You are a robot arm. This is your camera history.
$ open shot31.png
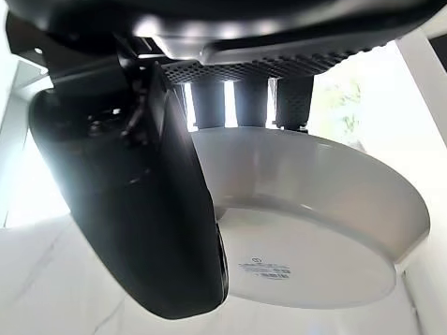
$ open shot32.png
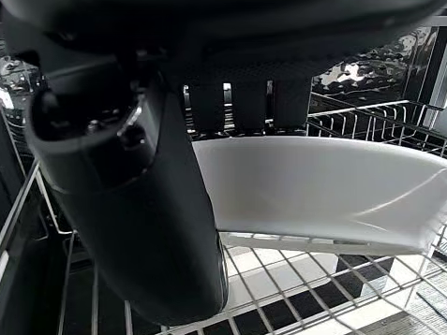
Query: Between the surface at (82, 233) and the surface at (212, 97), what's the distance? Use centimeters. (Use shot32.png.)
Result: 7.3 cm.
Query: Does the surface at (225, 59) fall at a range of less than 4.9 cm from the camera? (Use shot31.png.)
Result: Nope.
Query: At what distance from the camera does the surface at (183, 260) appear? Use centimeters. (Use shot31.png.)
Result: 7.7 cm.
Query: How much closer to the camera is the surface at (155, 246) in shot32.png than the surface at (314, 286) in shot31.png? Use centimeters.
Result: 11.8 cm.
